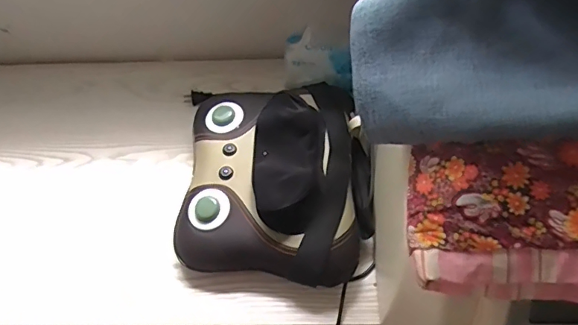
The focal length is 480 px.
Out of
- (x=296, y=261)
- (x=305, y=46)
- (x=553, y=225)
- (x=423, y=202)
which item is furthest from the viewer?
(x=305, y=46)

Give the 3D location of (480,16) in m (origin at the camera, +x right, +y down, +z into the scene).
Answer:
(0.180, -0.136, 0.454)

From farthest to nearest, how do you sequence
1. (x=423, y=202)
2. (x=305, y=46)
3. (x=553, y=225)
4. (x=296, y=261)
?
1. (x=305, y=46)
2. (x=296, y=261)
3. (x=423, y=202)
4. (x=553, y=225)

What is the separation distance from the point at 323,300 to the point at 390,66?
0.354 metres

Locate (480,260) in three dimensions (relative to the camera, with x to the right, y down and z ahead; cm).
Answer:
(17.9, 9.2, 45.3)

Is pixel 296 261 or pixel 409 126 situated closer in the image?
pixel 409 126

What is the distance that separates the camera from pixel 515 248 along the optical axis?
447mm

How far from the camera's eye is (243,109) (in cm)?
77.5

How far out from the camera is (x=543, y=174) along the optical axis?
440 millimetres

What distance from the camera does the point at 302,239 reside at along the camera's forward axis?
25.84 inches

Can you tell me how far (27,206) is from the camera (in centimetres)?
83.1

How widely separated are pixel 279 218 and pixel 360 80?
0.235 meters

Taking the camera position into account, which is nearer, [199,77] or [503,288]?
[503,288]

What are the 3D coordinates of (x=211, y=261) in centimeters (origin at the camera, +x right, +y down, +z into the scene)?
(-10.9, 14.0, 68.6)

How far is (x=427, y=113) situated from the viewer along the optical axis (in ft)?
1.509

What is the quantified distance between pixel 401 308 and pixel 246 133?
346 mm

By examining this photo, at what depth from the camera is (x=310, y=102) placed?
0.770 meters

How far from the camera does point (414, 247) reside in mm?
474

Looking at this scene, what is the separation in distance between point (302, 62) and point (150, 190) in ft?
1.154

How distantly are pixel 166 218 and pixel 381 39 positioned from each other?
518 millimetres

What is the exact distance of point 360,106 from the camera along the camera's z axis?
1.671 ft

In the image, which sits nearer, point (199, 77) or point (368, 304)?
point (368, 304)

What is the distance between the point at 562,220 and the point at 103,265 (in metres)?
0.716
